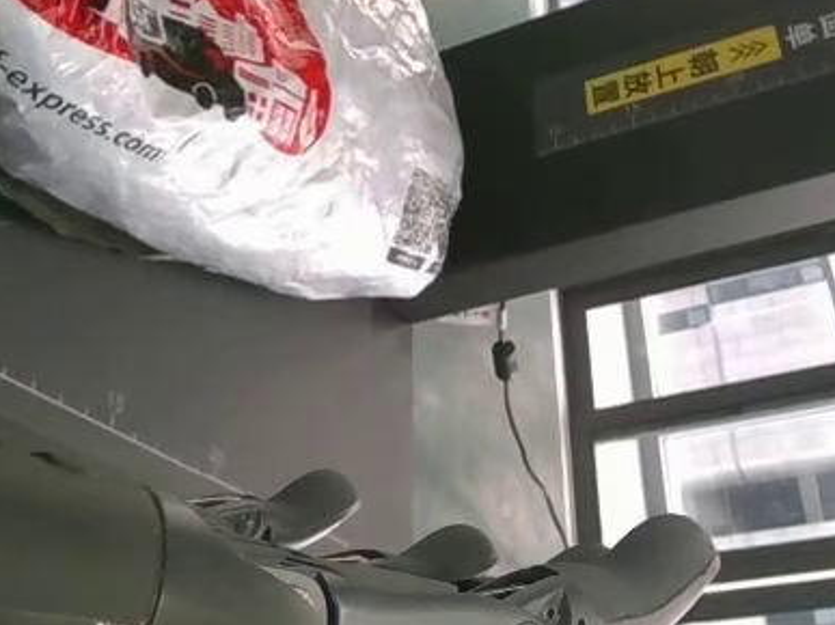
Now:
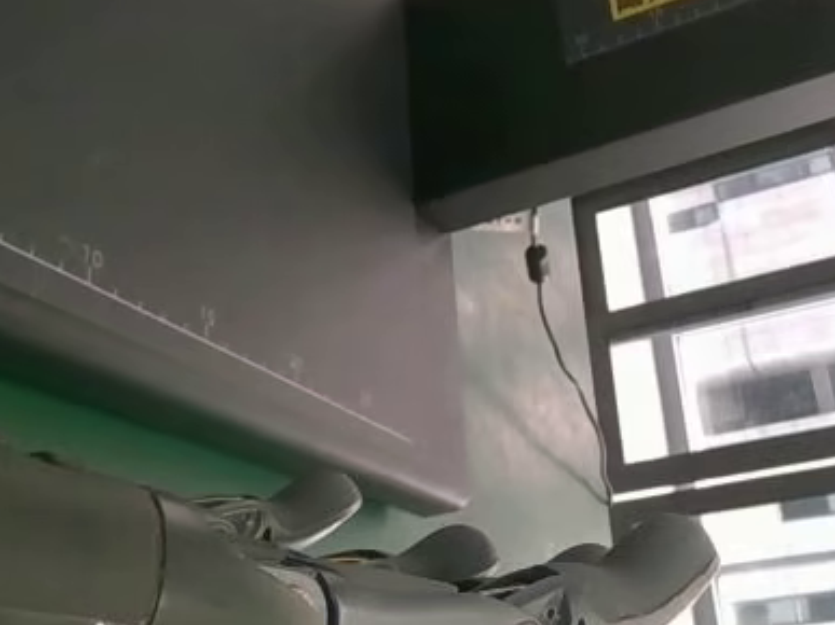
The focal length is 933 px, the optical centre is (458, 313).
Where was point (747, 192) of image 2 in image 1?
[739, 297]
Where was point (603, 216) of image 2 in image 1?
[593, 313]
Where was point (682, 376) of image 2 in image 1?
[668, 478]
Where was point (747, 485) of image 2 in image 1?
[731, 596]
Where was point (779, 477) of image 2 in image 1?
[764, 588]
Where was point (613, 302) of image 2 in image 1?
[600, 400]
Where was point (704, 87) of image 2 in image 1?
[678, 185]
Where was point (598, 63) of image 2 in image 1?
[572, 156]
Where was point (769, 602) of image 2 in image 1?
out of view
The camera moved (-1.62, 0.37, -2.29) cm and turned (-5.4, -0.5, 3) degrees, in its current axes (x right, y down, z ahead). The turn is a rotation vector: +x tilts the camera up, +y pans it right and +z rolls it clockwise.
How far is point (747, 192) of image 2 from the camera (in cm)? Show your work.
Match in image 1: (739, 297)
Lens distortion: small
With the camera's turn undone = (739, 297) rotated by (5.4, 0.5, -3) degrees = (746, 193)
Disparity in x = 746 - 747 = -1 px, too small to triangulate
Depth: about 331.5 cm
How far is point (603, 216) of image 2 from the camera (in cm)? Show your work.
Match in image 1: (593, 313)
Lens distortion: small
With the camera's turn undone = (593, 313) rotated by (5.4, 0.5, -3) degrees = (599, 217)
Disparity in x = 599 - 603 = -4 px, too small to triangulate
Depth: about 355.1 cm
